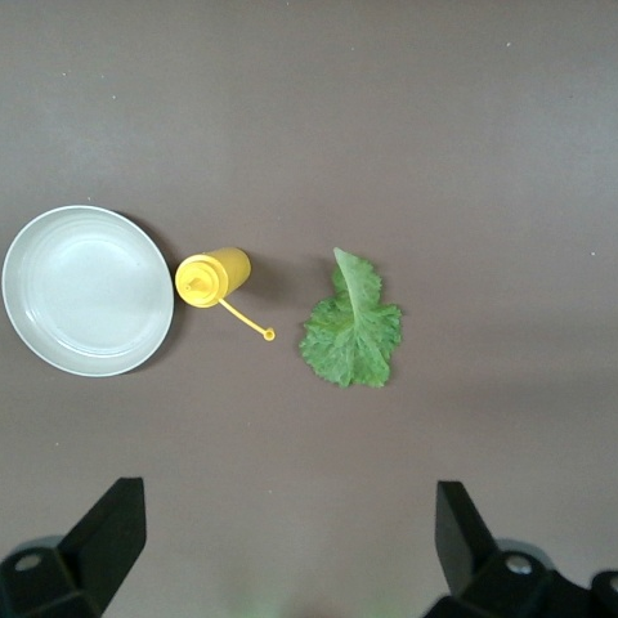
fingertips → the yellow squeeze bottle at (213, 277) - 29.4 cm
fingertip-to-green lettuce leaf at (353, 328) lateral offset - Right: 4.4 cm
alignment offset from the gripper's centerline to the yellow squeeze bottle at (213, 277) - Left: 8.5 cm, up: 5.7 cm
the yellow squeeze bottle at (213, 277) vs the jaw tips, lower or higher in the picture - Higher
